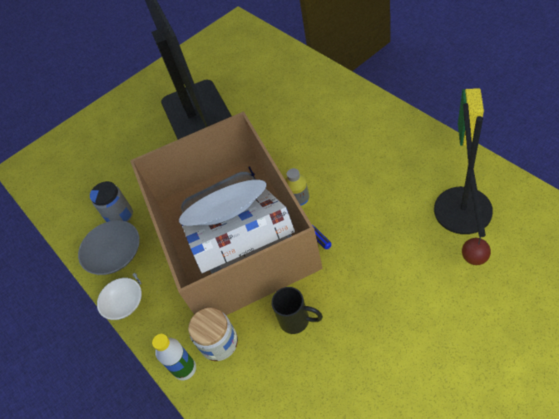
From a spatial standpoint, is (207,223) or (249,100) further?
(249,100)

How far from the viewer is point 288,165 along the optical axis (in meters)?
1.459

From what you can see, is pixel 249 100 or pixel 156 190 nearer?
pixel 156 190

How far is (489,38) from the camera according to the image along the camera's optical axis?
2.533 metres

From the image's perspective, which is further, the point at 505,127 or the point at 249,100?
the point at 505,127

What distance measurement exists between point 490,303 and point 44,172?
1.244 m

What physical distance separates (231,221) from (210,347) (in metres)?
0.262

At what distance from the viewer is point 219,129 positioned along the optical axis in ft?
4.464

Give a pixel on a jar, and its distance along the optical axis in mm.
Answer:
(213,334), 1107 mm

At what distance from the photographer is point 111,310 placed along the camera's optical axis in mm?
1286

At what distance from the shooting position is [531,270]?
1.174m

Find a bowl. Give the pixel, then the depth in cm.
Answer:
(119, 298), 130.3 cm

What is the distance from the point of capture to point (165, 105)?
1.663 metres

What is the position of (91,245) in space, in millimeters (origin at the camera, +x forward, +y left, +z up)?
(1391, 471, -91)

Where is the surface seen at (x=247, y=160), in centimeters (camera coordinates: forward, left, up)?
(148.2, 8.6, 13.3)

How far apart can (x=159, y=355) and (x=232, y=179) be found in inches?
21.13

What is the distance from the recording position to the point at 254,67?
1.710 meters

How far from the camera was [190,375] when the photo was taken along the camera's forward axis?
1161 millimetres

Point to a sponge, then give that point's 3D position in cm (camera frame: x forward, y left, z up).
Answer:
(473,111), at (120.2, -42.9, 21.6)

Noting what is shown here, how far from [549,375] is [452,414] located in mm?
203
